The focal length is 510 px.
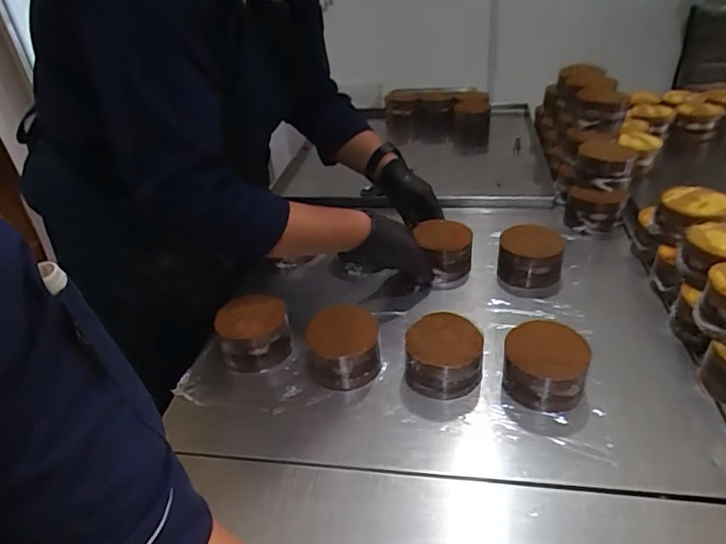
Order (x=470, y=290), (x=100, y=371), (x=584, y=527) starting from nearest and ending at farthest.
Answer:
(x=100, y=371), (x=584, y=527), (x=470, y=290)

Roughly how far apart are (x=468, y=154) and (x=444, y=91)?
0.230 metres

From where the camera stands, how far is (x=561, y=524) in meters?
0.499

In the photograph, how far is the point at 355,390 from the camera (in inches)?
25.89

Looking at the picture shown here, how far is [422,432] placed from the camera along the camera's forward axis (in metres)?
0.596

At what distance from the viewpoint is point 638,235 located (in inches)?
32.68

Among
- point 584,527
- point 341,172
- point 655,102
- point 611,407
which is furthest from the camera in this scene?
point 655,102

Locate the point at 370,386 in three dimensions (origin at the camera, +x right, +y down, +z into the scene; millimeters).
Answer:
(9, 149, 664)

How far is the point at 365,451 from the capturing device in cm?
58.2

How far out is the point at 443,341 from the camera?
0.639 m

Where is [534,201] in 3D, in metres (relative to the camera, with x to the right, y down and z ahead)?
(0.334, -0.138, 0.993)

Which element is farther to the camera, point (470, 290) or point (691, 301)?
point (470, 290)

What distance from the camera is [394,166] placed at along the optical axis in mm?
879

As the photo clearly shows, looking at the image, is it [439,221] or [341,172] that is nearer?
[439,221]

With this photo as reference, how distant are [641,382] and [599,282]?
0.211m

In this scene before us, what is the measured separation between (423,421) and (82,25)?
1.969 feet

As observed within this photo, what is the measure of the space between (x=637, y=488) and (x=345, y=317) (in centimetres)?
37.4

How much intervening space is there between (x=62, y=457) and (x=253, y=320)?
1.411 ft

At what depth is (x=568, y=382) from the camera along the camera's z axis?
1.910 feet

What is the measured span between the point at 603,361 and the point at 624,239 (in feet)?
1.019

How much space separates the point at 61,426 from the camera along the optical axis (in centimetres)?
25.4

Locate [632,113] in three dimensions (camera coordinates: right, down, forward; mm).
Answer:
(612, -360, 1157)

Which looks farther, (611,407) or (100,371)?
(611,407)
